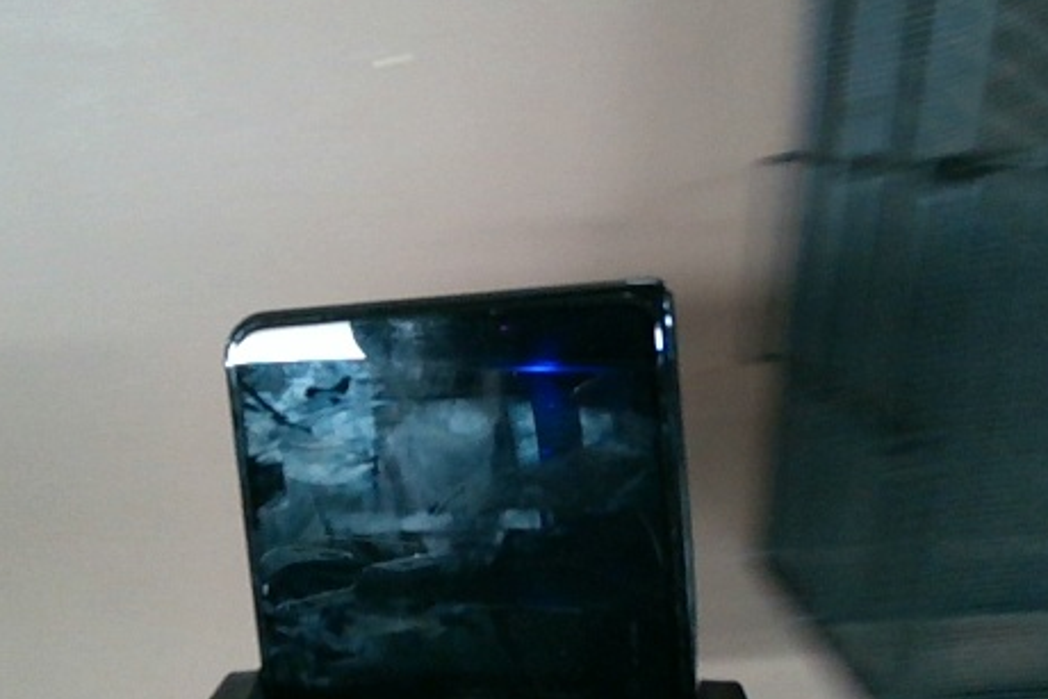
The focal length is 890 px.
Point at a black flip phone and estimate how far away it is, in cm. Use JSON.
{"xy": [465, 474], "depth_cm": 14.6}
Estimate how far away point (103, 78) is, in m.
0.339
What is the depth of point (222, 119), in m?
0.349
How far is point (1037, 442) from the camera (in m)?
0.425
